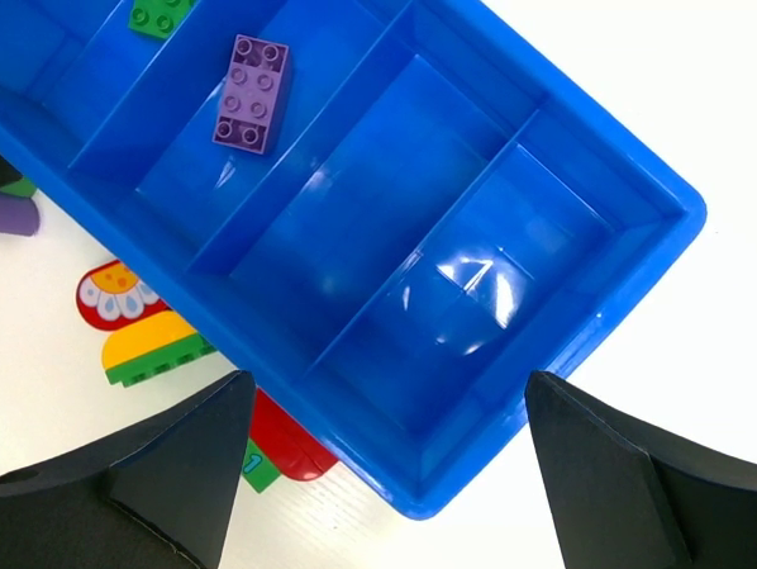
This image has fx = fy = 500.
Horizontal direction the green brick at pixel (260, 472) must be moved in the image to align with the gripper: right.
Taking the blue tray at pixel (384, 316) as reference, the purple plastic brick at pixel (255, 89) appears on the left side in the photo.
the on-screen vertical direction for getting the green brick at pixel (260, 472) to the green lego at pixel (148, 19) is up
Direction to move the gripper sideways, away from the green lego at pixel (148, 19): right.
